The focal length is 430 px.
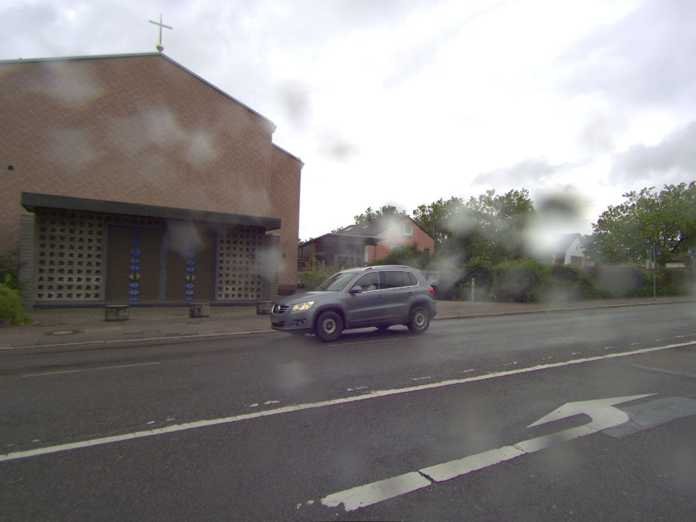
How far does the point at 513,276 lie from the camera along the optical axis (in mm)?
21536

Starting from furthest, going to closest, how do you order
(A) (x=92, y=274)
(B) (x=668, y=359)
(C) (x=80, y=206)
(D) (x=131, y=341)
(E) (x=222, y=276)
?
1. (E) (x=222, y=276)
2. (A) (x=92, y=274)
3. (C) (x=80, y=206)
4. (D) (x=131, y=341)
5. (B) (x=668, y=359)

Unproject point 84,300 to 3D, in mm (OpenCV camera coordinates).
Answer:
(-10254, 1475, 17028)

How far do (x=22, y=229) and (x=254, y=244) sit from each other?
877cm

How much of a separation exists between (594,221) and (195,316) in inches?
2153

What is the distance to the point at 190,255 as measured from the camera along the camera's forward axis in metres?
19.5

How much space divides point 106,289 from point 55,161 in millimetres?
6725

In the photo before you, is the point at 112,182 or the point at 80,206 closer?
the point at 80,206

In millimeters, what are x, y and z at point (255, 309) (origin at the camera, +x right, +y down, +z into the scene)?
(-3106, 1568, 14608)

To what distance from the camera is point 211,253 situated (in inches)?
788

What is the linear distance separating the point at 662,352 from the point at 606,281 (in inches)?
793

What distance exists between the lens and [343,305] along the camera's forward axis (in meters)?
9.77

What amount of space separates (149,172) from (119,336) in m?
14.1

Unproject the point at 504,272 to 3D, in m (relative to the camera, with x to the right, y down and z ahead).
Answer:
(8.13, 0.60, 21.92)

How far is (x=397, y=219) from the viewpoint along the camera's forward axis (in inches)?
2084

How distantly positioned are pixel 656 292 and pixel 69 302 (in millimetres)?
32602

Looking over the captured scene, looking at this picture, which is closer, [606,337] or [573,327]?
[606,337]

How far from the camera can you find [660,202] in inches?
1876

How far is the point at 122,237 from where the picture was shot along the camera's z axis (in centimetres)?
1815

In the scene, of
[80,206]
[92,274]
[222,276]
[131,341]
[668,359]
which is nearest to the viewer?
[668,359]

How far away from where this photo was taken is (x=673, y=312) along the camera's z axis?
14175 millimetres

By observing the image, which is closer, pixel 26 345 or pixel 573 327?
pixel 26 345

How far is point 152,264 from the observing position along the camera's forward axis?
18667mm
